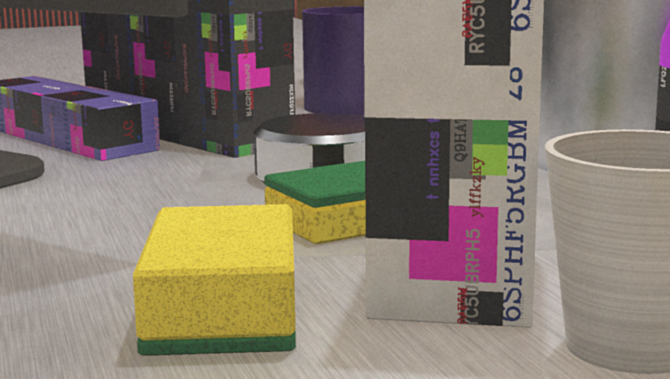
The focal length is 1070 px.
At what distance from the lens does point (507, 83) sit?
1.342 ft

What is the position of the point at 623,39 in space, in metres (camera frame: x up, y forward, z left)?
(0.089, 0.634, -0.171)

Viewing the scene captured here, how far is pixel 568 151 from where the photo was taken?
0.416 metres

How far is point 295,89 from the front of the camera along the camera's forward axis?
1.033 meters

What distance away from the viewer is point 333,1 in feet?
15.572

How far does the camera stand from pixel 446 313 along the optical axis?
1.432 ft

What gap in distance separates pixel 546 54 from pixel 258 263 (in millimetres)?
333

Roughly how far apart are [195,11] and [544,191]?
0.902 feet

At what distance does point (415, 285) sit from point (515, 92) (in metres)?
0.088

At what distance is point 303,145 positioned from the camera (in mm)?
637

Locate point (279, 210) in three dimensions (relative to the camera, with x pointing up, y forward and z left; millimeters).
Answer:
(-9, 482, 25)

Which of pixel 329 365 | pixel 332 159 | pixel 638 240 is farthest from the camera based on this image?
pixel 332 159

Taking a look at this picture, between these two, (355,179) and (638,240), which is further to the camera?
(355,179)

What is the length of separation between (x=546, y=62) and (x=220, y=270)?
0.345m

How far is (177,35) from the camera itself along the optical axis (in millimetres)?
766

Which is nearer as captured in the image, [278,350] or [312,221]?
[278,350]

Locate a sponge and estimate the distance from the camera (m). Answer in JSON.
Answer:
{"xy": [216, 281], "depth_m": 0.403}

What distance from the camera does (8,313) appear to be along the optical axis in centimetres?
45.6
